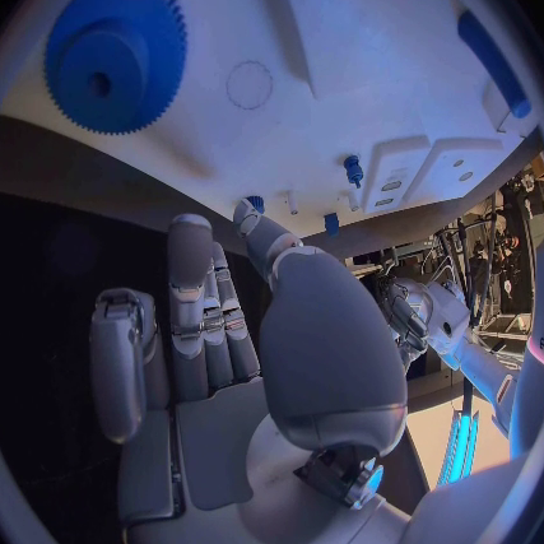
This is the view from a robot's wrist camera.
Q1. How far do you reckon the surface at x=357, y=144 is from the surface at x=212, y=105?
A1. Roughly 10.5 centimetres in a straight line.

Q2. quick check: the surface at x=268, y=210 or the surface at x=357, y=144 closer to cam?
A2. The closer one is the surface at x=357, y=144.

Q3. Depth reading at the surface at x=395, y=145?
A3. 10.6 centimetres.

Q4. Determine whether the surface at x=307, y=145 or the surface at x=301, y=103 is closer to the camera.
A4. The surface at x=301, y=103, by the look of it.

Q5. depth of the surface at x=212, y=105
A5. It's 7.0 centimetres away.

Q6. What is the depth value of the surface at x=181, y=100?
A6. Roughly 6.2 centimetres from the viewpoint.

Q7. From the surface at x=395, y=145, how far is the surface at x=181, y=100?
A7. Around 15.1 centimetres.

